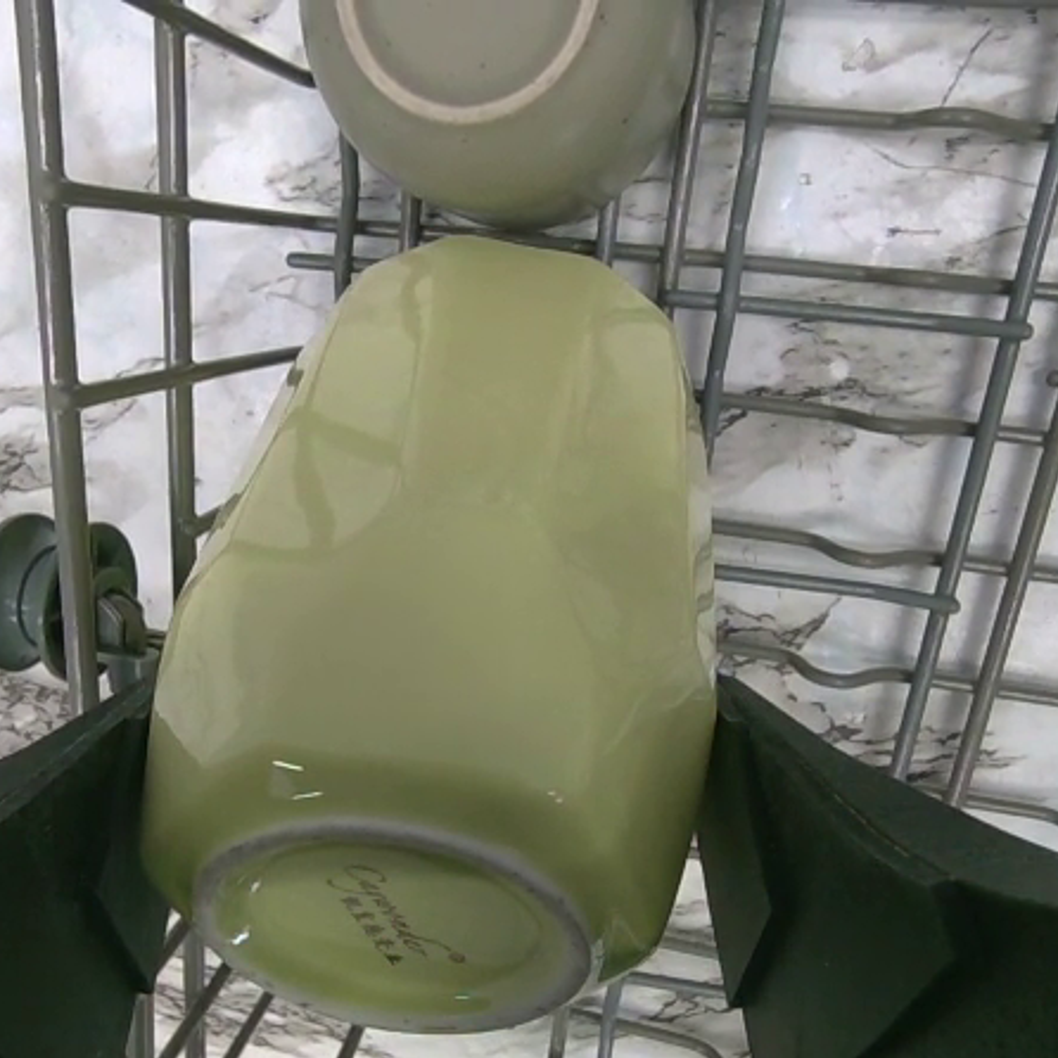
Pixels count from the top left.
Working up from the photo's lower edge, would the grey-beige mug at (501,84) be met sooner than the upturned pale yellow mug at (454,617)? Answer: no
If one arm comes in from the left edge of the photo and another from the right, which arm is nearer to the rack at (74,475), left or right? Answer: left
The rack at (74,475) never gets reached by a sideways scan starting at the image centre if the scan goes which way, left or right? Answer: right
